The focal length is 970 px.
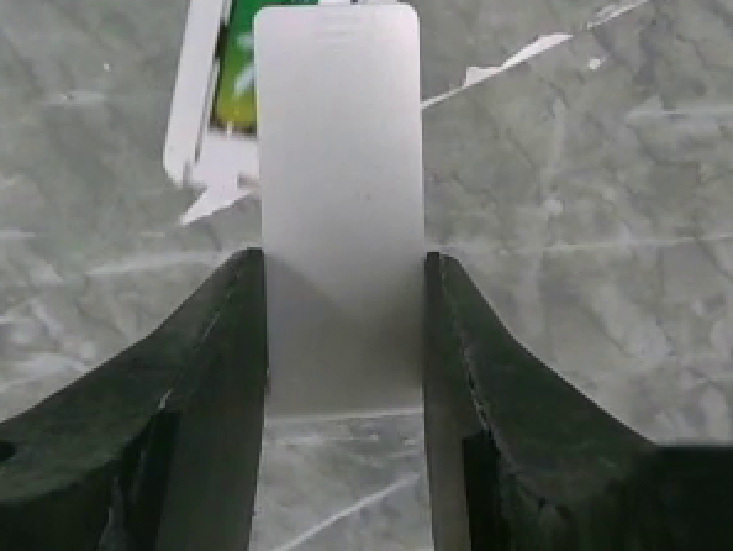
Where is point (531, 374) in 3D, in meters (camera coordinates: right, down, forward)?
(0.016, 0.009, 0.097)

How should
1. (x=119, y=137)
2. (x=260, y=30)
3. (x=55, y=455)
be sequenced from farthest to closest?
(x=119, y=137) → (x=260, y=30) → (x=55, y=455)

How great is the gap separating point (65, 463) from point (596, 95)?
15.0 cm

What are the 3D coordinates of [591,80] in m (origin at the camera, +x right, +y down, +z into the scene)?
(0.046, -0.040, 0.195)

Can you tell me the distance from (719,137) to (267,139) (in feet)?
0.36

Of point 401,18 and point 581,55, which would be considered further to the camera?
point 581,55

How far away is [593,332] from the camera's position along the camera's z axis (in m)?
0.22

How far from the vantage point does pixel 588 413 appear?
8.7cm

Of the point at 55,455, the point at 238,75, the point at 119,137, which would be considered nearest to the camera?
the point at 55,455

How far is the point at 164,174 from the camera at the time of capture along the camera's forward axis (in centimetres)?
19.5

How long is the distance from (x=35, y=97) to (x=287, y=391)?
8.3 centimetres

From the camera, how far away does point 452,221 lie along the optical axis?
0.674 ft

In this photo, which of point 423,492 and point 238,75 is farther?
point 423,492

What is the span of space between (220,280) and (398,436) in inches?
4.14

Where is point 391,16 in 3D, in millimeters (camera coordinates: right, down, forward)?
(4, -37, 135)

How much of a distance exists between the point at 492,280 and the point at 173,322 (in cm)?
11.1

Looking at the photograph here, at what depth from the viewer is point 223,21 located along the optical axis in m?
0.16

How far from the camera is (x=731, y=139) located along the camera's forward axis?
0.668 ft

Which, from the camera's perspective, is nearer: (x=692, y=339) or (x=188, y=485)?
(x=188, y=485)

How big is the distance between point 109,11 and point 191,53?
0.090 ft

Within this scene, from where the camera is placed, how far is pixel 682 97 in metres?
0.20

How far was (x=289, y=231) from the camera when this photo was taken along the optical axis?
14.2 centimetres

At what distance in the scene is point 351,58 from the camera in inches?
5.36
